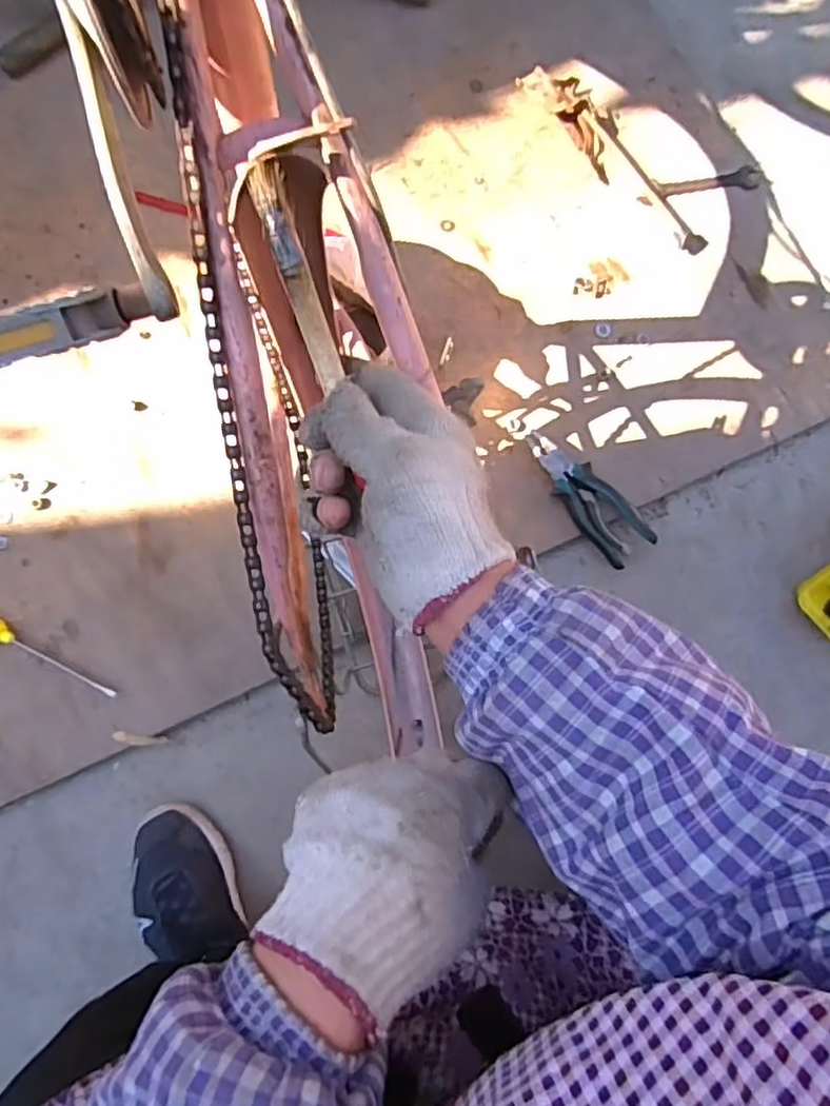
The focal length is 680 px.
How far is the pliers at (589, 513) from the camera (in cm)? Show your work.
Opposite edges: (526, 440), (627, 550)
Actual size parallel to the image plane ~ 17.9 cm
Apparent size = sqrt((627 - 526)**2 + (550 - 440)**2) = 149 px
Distance from the camera = focal length * actual size / apparent size = 680 * 17.9 / 149 = 81.7 cm
